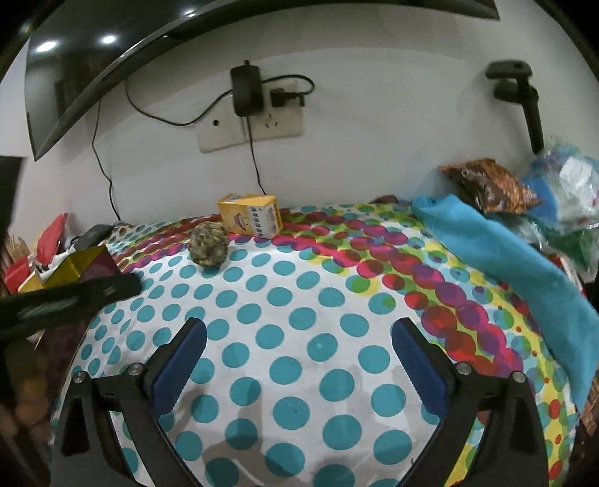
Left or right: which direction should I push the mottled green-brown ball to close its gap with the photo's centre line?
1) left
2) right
2)

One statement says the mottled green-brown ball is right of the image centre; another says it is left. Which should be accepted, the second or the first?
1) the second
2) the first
1)

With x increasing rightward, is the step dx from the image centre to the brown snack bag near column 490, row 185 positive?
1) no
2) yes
2)

